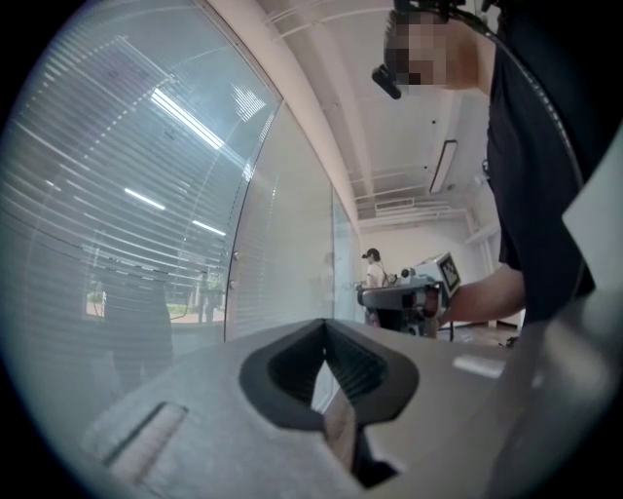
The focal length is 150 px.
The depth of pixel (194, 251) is 34.6 cm.
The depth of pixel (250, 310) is 49.0 cm.
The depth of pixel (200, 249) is 36.2 cm.
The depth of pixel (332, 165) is 196.3 cm.
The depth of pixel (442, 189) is 270.7 cm.
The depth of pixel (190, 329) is 29.5 cm.
